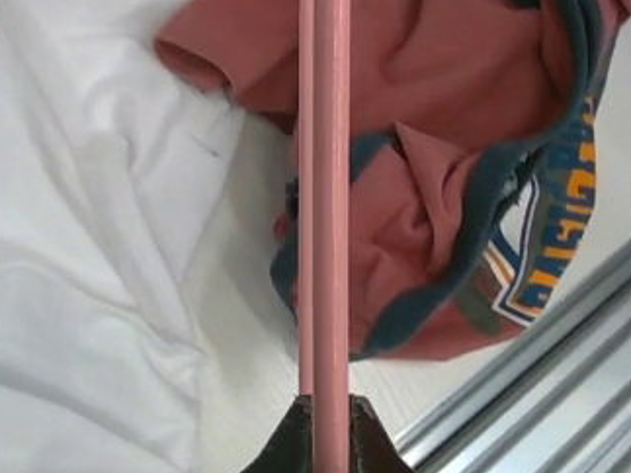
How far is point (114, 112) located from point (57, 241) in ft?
0.336

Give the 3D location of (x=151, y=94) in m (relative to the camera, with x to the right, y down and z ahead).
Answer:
(-0.079, -0.067, 0.376)

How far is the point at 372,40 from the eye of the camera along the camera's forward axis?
377 mm

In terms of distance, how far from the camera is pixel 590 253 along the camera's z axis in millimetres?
482

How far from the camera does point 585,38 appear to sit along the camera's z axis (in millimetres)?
376

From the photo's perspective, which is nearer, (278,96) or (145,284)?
(145,284)

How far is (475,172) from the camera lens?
0.334 meters

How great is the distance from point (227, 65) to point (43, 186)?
116mm

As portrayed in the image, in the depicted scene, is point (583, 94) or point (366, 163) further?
point (583, 94)

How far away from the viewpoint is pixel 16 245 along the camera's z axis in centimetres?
28.4

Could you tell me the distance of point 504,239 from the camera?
0.401 meters

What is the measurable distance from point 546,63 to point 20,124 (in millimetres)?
255

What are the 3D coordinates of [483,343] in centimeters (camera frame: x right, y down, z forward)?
(9.0, 5.7, 40.3)

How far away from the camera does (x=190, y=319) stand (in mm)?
346

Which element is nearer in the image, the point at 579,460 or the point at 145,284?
the point at 145,284

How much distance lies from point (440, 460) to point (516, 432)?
53 millimetres

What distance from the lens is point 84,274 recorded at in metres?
0.294

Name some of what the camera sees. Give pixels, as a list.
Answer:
- thin pink wire hanger (321, 131)
